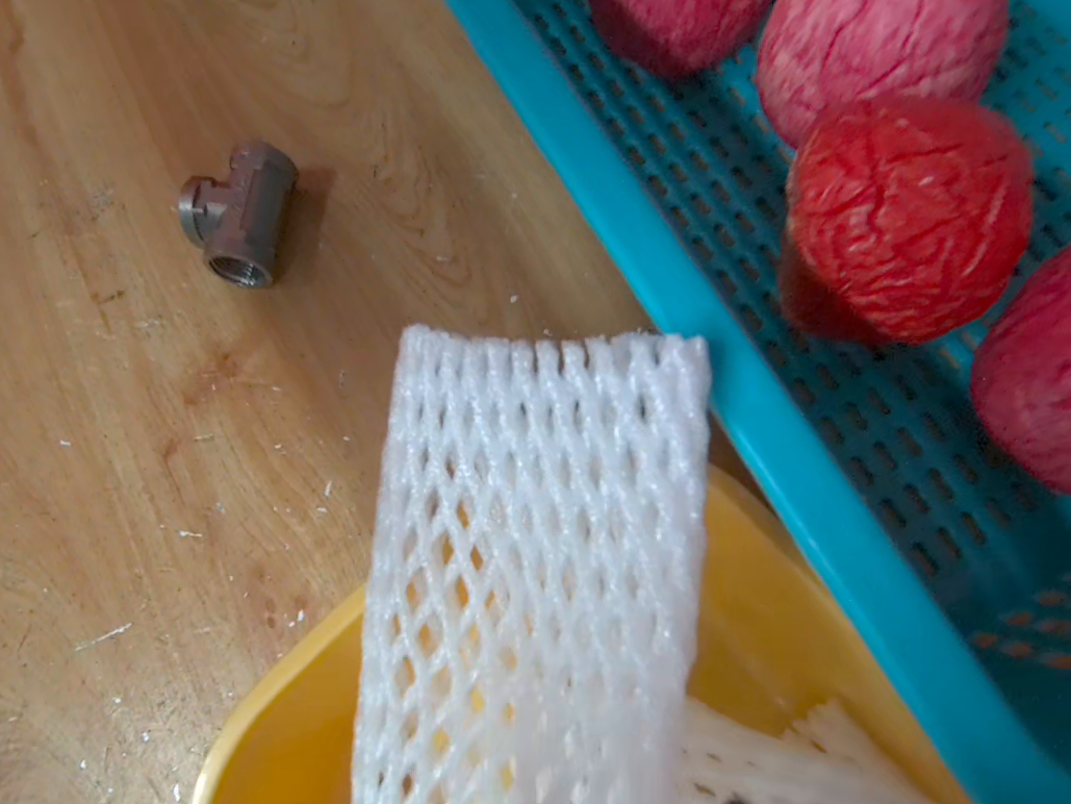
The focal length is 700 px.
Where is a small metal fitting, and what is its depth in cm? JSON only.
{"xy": [231, 216], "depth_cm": 26.5}
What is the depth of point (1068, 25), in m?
0.263
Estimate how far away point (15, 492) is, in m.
0.271
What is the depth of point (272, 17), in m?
0.324
